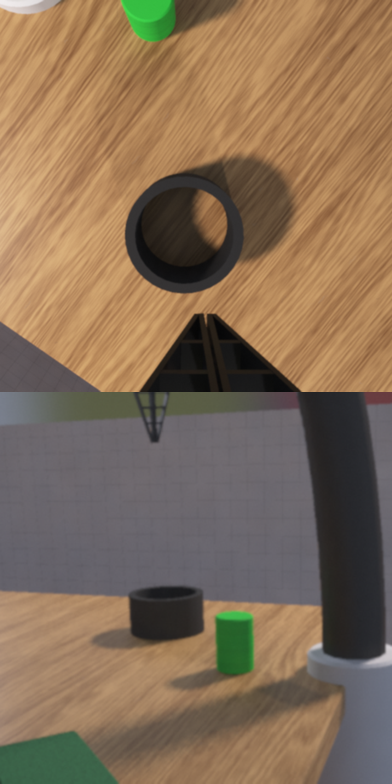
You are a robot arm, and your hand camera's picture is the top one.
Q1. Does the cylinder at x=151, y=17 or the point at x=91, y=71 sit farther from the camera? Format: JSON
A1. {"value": "point at x=91, y=71"}

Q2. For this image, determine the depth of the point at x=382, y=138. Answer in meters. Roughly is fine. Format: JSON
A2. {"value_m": 0.36}

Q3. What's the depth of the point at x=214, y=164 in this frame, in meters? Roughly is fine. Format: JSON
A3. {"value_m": 0.36}

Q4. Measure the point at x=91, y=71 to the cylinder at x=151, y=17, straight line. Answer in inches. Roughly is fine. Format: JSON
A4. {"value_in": 3}

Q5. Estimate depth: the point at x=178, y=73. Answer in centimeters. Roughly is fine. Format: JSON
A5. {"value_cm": 35}

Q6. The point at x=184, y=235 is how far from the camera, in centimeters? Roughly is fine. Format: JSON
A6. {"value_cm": 37}

